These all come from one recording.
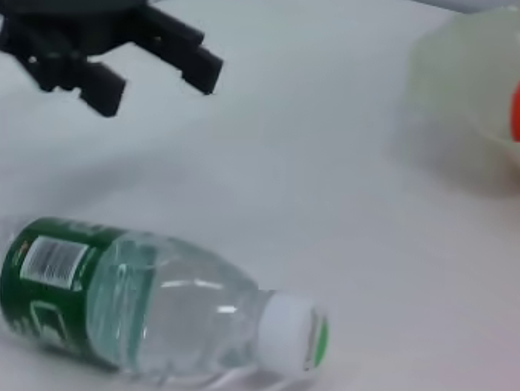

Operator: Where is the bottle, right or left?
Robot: Left.
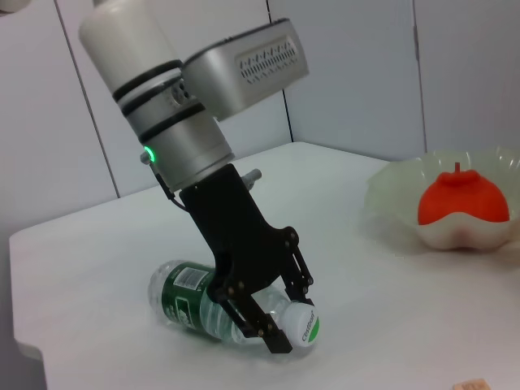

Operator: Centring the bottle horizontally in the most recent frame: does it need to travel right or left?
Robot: Right.
